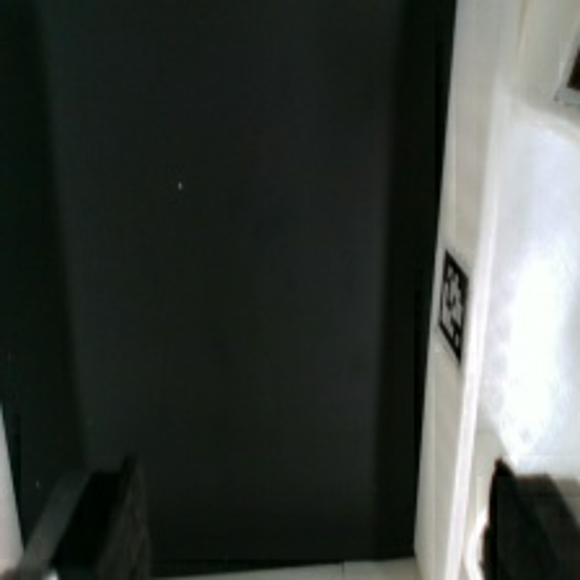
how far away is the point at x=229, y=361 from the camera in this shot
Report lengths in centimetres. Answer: 17.7 centimetres
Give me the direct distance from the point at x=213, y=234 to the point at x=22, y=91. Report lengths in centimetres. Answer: 7.4 centimetres
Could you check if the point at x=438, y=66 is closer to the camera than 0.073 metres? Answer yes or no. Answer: no
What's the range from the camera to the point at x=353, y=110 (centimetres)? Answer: 16.0 centimetres
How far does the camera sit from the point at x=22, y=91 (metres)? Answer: 0.150 metres
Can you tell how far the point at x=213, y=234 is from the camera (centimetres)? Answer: 16.6 centimetres
